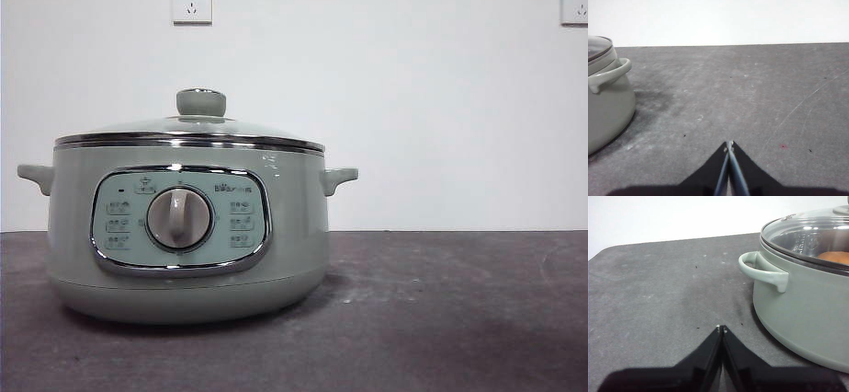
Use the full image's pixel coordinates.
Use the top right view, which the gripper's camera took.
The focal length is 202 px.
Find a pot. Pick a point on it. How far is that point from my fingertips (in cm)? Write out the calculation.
Where the fingertips would meet: at (729, 146), depth ≈ 13.4 cm
Pot: at (601, 103), depth ≈ 28.9 cm
Ahead = object depth − fingertip depth = 28.9 − 13.4 = 15.5 cm
Right of the fingertips ≈ -18.0 cm
Down from the fingertips ≈ -3.1 cm
Distance = √(ahead² + right² + down²) = √(15.5² + (-18.0)² + (-3.1)²) = 24.0 cm
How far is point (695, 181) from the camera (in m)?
0.081
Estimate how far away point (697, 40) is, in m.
0.792
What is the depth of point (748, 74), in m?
0.527
